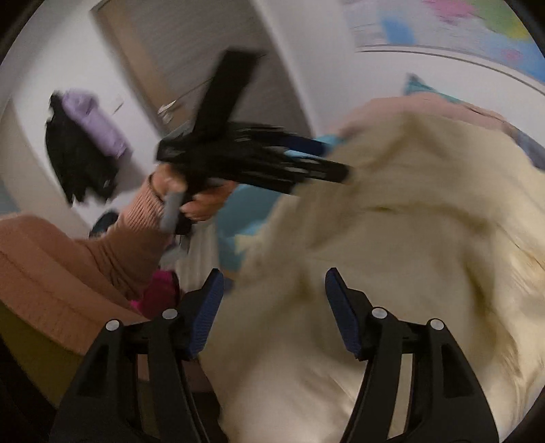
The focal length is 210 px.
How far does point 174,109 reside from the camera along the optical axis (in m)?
1.093

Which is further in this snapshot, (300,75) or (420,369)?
(300,75)

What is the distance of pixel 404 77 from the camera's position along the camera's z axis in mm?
332

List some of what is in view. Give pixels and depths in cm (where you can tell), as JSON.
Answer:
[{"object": "door", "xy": [191, 68], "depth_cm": 92.8}, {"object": "shirt", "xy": [408, 256]}]

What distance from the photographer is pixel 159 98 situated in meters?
1.019

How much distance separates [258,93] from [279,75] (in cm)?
17.2

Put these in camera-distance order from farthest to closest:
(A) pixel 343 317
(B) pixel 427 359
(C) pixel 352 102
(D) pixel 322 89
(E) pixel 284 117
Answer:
(E) pixel 284 117 > (D) pixel 322 89 > (C) pixel 352 102 > (A) pixel 343 317 > (B) pixel 427 359

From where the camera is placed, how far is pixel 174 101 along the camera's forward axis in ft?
3.451

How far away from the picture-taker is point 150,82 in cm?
93.0

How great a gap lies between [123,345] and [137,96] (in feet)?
4.942

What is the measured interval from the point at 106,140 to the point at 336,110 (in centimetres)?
146.8

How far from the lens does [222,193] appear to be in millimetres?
206

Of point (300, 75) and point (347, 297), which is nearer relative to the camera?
point (347, 297)

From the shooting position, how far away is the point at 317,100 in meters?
0.924

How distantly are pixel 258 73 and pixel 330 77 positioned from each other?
21.89 inches

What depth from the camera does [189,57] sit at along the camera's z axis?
2.868 feet

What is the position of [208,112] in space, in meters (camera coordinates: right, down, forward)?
(-0.056, -0.093, 0.156)

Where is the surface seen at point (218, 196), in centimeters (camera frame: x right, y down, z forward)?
(-5.5, -2.4, 20.2)
